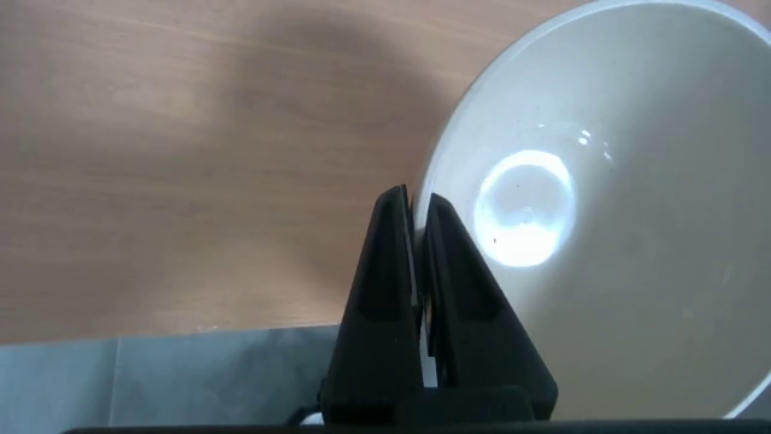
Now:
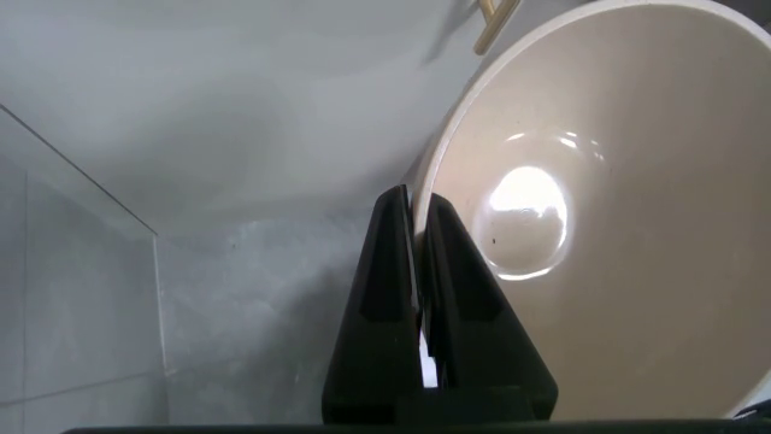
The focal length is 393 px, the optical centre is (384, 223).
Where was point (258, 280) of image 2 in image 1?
[207, 338]
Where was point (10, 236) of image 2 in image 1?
out of view
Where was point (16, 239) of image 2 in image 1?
out of view
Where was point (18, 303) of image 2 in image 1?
out of view
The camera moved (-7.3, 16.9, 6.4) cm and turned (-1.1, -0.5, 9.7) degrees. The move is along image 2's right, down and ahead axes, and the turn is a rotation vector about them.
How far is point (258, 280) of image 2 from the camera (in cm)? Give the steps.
Same point in image 1: (207, 338)
Lens distortion: small
With the camera's turn undone = (207, 338) rotated by (1.1, 0.5, -9.7) degrees = (233, 357)
Disparity in y = 357 − 280 = 77 px
Pixels from centre = 357 − 223 = 134 px
Depth = (focal length × move down − pixels from centre × move ahead) ÷ disparity = (393 × 16.9 − 134 × 6.4) ÷ 77 = (6641.7 − 857.6) ÷ 77 = 5784.1 ÷ 77 = 75.1 cm
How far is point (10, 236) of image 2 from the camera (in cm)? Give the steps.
Same point in image 1: out of view, so can't triangulate
Depth ≈ 31.4 cm
